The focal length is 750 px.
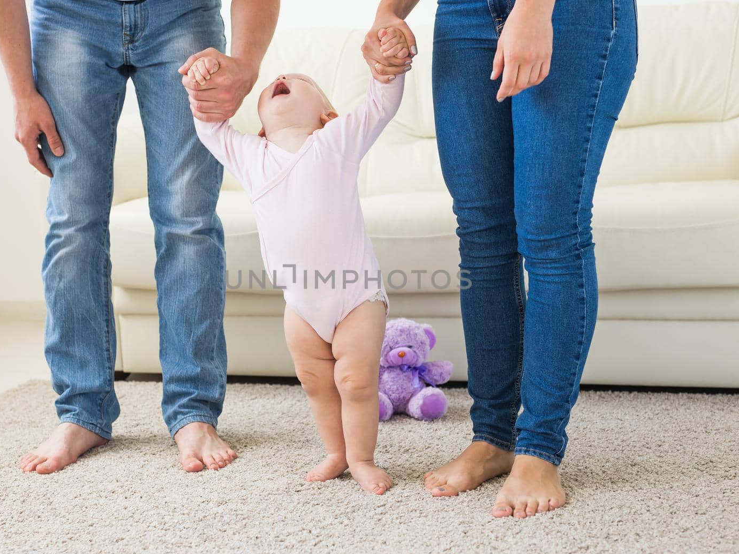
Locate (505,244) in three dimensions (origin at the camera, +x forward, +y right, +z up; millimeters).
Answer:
(1153, 207, 50)

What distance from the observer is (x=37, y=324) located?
276 centimetres

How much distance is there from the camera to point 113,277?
1.83 metres

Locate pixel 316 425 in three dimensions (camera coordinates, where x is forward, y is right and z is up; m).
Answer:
(1.51, -0.11, -0.30)

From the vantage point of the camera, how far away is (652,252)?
1.65 m

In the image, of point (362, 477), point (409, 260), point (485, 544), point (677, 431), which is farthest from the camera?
point (409, 260)

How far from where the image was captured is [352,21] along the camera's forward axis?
8.96 feet

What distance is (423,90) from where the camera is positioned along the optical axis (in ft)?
7.67

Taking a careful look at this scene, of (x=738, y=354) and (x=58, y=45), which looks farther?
(x=738, y=354)

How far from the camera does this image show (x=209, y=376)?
1.40m

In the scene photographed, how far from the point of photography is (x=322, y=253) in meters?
1.15

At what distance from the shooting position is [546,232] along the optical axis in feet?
3.43

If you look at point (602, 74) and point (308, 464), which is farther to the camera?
point (308, 464)

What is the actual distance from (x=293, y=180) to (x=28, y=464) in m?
0.69

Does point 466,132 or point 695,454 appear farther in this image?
point 695,454

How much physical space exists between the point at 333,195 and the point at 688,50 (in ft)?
5.14

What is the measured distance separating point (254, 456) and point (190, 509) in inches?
9.1

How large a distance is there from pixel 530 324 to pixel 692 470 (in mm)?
418

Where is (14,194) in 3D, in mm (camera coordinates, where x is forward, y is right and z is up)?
(2763, -1325, 308)

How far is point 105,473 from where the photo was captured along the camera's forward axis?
128cm

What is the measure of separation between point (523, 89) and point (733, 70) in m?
1.50

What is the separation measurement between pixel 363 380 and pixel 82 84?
73 cm

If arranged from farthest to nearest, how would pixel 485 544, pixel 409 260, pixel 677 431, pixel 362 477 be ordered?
1. pixel 409 260
2. pixel 677 431
3. pixel 362 477
4. pixel 485 544
